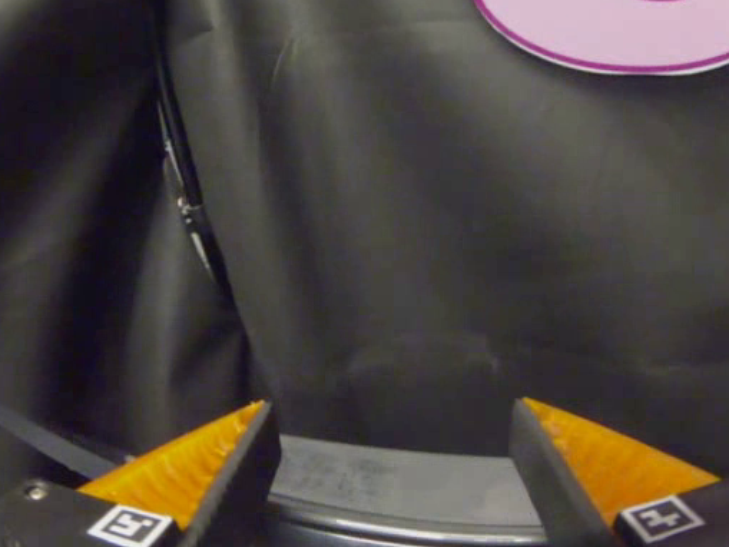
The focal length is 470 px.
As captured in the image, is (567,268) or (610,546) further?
(567,268)

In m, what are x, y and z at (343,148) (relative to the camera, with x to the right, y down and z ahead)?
(-0.015, -0.094, 0.299)

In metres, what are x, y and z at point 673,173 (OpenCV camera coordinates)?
(0.181, -0.063, 0.227)

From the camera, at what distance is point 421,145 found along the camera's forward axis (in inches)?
10.94

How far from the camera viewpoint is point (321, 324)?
0.39 metres

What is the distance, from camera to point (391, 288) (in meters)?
0.34

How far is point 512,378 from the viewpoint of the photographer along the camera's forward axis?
0.35 meters

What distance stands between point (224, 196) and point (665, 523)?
0.36 m

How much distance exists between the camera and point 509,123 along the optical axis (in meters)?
0.25

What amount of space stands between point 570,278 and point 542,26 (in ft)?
0.60

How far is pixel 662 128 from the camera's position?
21.8 cm

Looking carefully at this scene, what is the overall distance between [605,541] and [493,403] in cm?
30.2

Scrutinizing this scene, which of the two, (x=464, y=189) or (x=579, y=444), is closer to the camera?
(x=579, y=444)

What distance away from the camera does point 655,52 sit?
0.628ft

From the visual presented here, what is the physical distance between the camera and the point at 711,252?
239 mm

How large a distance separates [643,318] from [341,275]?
0.22m

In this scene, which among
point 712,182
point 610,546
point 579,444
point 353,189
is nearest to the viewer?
point 610,546

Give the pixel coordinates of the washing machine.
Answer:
(394, 526)
